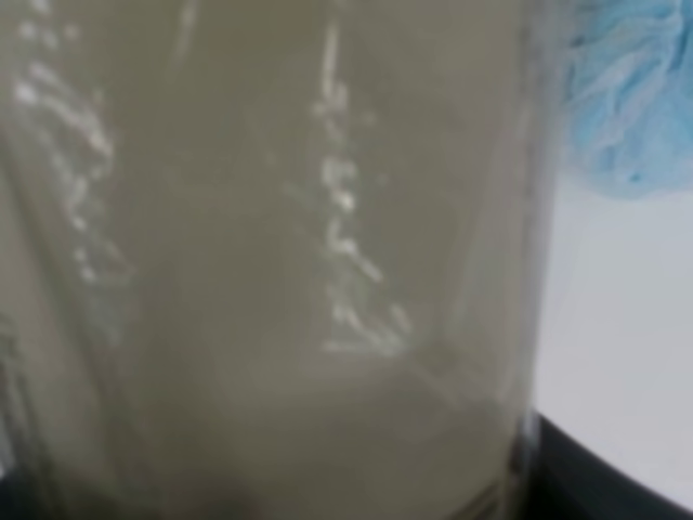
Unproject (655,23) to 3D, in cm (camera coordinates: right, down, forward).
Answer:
(13.5, -11.1, 29.8)

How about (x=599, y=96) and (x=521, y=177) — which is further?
(x=521, y=177)

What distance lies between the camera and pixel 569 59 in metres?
0.317

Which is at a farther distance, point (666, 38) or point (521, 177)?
point (521, 177)

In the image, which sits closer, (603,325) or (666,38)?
(666,38)

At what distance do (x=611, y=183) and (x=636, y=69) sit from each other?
0.071 metres

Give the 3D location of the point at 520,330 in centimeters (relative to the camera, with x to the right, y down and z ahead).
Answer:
(9.2, 3.1, 36.4)

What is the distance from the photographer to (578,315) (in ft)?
1.275

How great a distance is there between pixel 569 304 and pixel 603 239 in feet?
0.145

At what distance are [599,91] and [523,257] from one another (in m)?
0.094

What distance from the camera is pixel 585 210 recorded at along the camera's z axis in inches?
15.50

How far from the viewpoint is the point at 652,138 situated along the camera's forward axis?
31.7 cm

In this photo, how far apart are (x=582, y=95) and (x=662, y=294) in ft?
0.475

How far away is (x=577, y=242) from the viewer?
0.392 metres

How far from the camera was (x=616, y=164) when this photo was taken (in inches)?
13.27

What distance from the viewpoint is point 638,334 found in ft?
1.287

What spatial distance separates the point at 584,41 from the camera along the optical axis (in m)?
0.313

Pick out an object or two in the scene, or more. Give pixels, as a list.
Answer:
- roll (272, 272)
